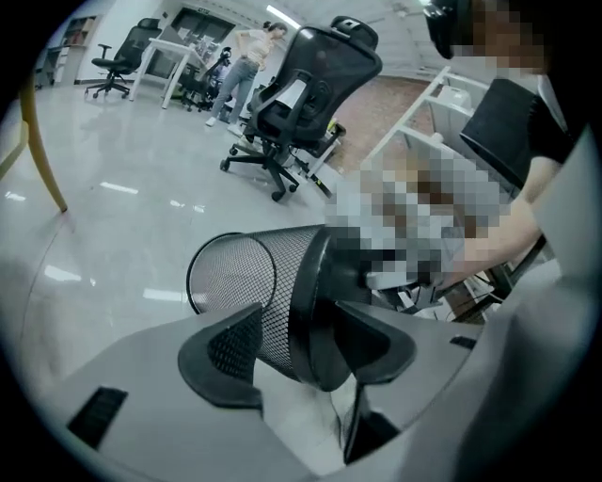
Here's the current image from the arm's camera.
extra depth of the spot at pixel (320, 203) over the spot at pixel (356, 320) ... 144.9 centimeters
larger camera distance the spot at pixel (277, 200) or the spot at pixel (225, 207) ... the spot at pixel (277, 200)
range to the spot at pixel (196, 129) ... 98.6 centimeters
